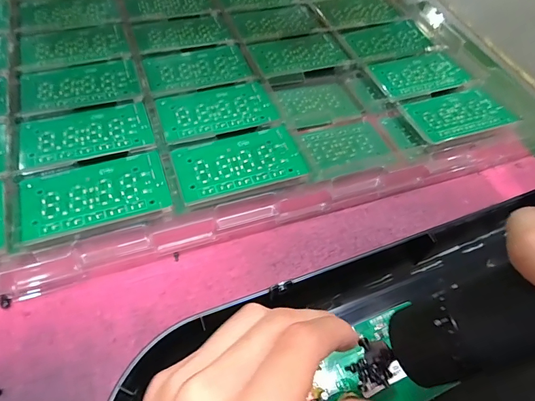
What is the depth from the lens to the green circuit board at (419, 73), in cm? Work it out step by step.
Edges: (378, 83), (460, 66)
Actual size across the line of sight ≈ 9.4 cm
Size in pixels = sqrt((460 - 378)^2 + (83 - 66)^2) = 84 px
Focal length ≈ 380 px
Distance from the camera = focal length * actual size / size in pixels = 380 * 9.4 / 84 = 42.5 cm
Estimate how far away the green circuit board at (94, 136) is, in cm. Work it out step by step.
Edges: (19, 148), (149, 123)
Actual size across the line of sight ≈ 11.6 cm
Size in pixels = sqrt((149 - 19)^2 + (148 - 123)^2) = 132 px
Distance from the camera = focal length * actual size / size in pixels = 380 * 11.6 / 132 = 33.4 cm
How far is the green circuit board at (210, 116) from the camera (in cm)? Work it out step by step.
Edges: (161, 121), (272, 101)
Actual size across the line of sight ≈ 10.8 cm
Size in pixels = sqrt((272 - 161)^2 + (121 - 101)^2) = 113 px
Distance from the camera = focal length * actual size / size in pixels = 380 * 10.8 / 113 = 36.3 cm
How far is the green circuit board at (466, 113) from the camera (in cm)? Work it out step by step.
Edges: (402, 105), (517, 120)
Actual size across the line of sight ≈ 12.0 cm
Size in pixels = sqrt((517 - 402)^2 + (120 - 105)^2) = 116 px
Distance from the camera = focal length * actual size / size in pixels = 380 * 12.0 / 116 = 39.3 cm
